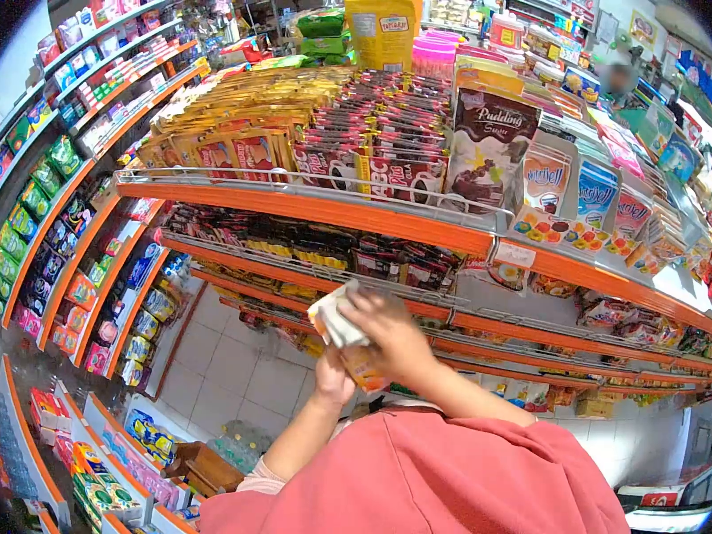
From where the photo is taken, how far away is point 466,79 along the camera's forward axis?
0.917 ft

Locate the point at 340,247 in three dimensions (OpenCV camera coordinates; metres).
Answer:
(-0.032, -0.039, 0.547)

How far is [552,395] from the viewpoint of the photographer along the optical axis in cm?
103.2

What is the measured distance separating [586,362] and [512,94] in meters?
0.86

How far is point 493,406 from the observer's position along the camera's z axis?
328 mm

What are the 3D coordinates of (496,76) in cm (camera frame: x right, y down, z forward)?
(19.0, -26.3, 27.0)

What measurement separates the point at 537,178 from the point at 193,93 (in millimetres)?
805

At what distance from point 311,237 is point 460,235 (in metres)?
0.31

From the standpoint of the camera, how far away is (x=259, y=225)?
1.876 ft

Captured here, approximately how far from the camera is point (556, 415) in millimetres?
1036

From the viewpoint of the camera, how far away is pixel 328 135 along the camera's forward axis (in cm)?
33.3

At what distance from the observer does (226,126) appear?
1.193 feet

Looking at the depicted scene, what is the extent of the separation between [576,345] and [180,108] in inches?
47.04

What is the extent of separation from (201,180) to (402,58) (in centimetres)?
50.4

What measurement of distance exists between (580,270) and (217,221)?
73.9 centimetres

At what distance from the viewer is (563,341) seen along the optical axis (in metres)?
0.55

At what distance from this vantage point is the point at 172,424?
1.17 meters

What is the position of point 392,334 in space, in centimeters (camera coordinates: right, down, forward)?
(4.7, 8.7, 34.4)
